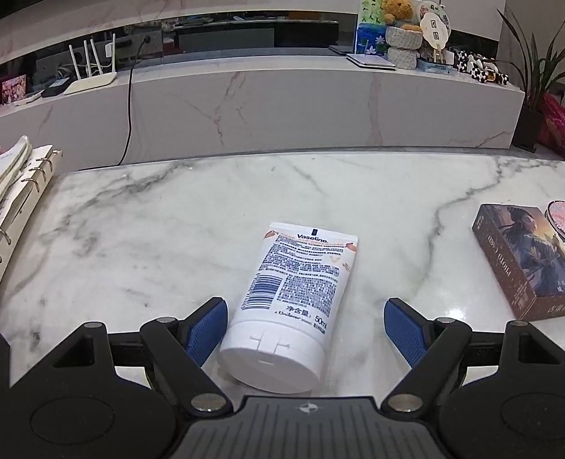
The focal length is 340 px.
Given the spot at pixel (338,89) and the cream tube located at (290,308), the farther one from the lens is the spot at pixel (338,89).
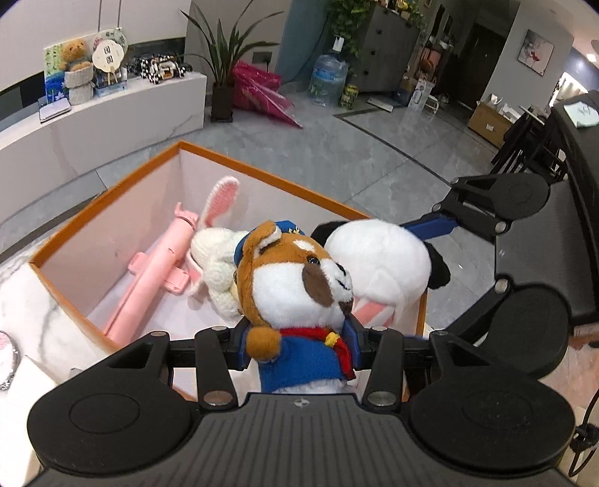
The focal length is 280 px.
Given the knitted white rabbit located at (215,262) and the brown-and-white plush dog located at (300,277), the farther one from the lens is the knitted white rabbit.
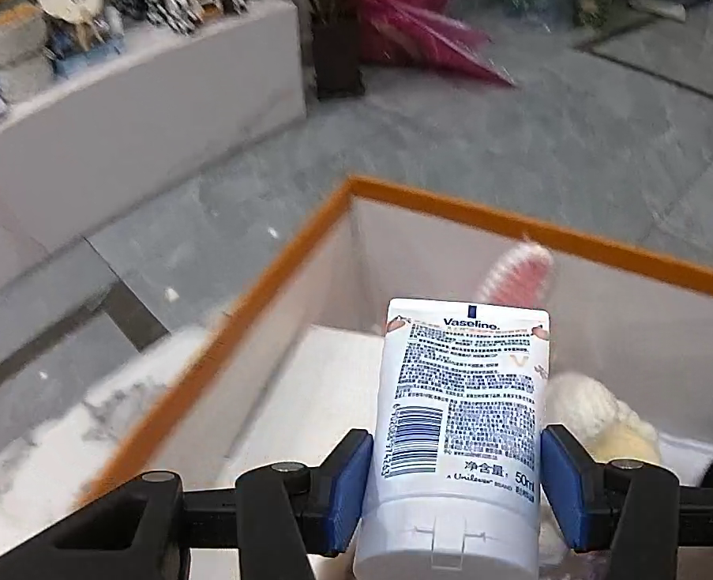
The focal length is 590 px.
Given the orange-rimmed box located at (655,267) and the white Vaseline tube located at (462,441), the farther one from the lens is the orange-rimmed box.
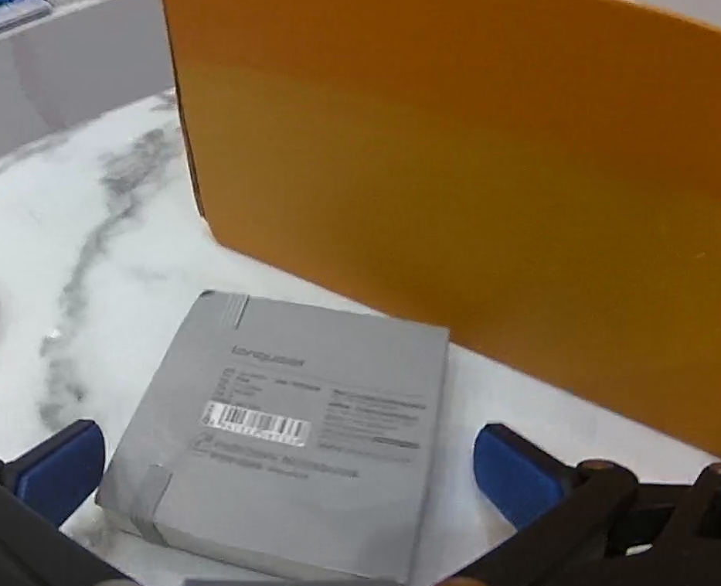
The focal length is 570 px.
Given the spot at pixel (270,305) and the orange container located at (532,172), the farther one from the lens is the spot at pixel (270,305).
